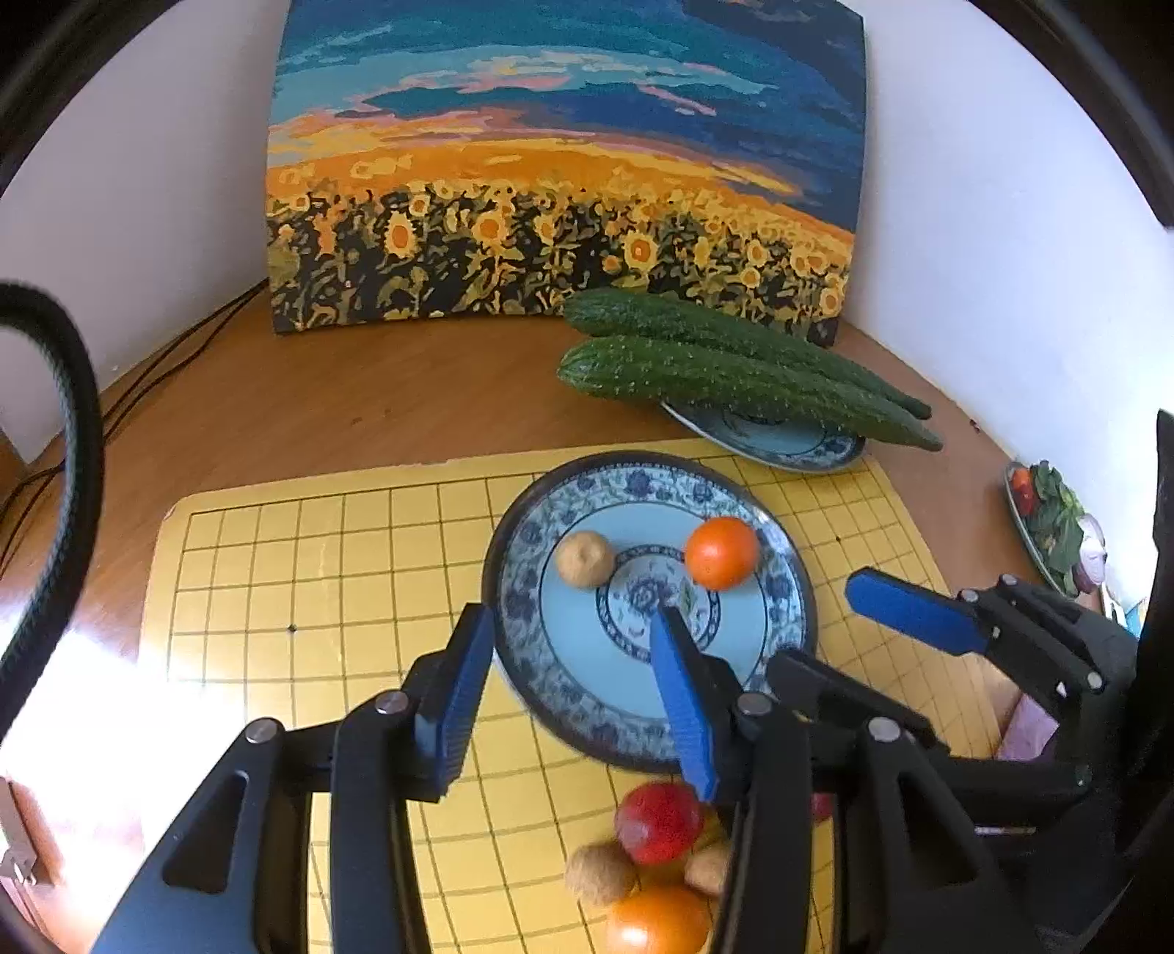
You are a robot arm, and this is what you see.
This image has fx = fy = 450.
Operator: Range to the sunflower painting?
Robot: Measured from the camera, the sunflower painting is 25.2 cm away.
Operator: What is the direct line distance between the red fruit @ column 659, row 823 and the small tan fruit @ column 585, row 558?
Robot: The distance of the red fruit @ column 659, row 823 from the small tan fruit @ column 585, row 558 is about 10.2 cm.
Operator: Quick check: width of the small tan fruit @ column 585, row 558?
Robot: The real width of the small tan fruit @ column 585, row 558 is roughly 2.4 cm.
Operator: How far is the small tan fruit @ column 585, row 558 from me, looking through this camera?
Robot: Looking through the camera, the small tan fruit @ column 585, row 558 is about 17.4 cm away.
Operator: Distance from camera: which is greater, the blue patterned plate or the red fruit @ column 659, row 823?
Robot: Between the blue patterned plate and the red fruit @ column 659, row 823, the one lying at greater depth is the blue patterned plate.
